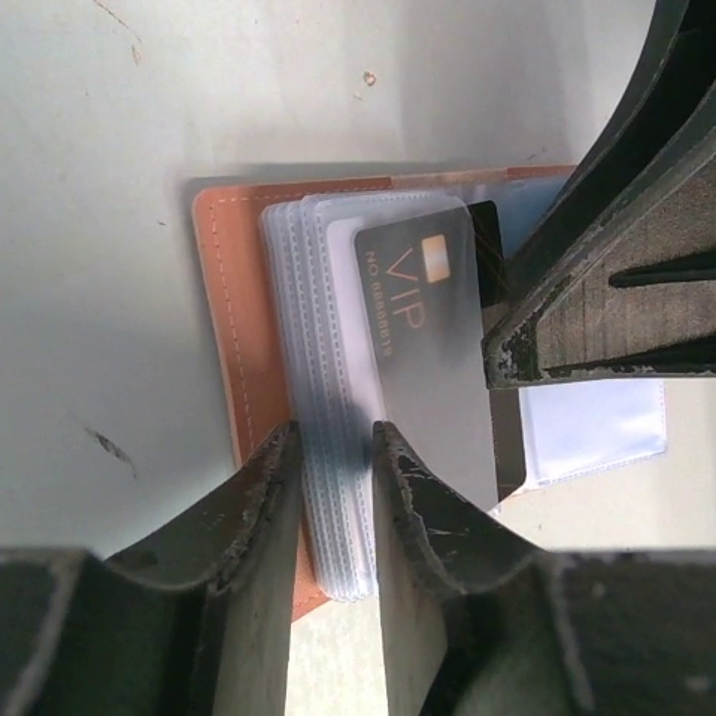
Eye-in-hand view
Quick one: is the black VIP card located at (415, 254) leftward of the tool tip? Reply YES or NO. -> NO
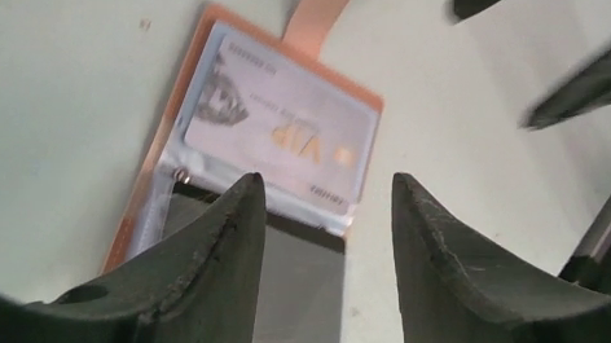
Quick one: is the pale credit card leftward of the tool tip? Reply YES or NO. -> YES
